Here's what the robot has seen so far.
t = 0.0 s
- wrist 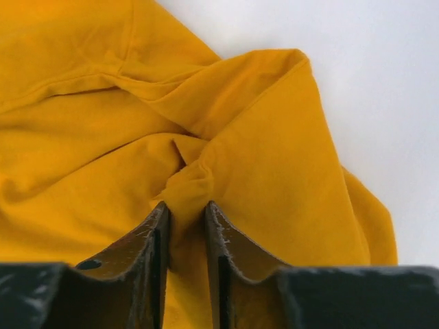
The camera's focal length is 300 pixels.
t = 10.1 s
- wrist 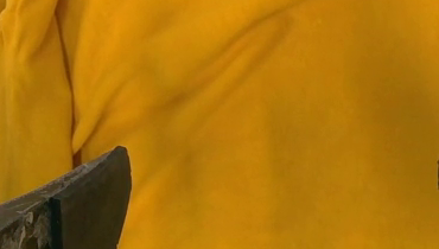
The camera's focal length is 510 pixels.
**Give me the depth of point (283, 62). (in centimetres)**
Around 22 cm.

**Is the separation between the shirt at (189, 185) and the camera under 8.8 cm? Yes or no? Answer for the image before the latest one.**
No.

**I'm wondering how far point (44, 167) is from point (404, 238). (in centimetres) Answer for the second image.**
Around 17 cm.

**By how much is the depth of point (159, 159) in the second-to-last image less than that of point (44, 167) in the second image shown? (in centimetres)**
10 cm.

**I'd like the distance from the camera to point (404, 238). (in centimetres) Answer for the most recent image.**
Around 20 cm.

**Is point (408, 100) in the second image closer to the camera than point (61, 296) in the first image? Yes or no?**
No.

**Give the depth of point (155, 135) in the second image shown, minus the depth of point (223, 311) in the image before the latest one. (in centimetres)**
16 cm.

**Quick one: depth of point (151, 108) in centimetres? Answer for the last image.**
Around 24 cm.

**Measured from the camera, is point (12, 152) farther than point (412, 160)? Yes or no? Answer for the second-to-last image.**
No.

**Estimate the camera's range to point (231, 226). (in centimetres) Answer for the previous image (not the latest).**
Around 11 cm.

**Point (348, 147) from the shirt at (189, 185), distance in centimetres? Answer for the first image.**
Around 11 cm.

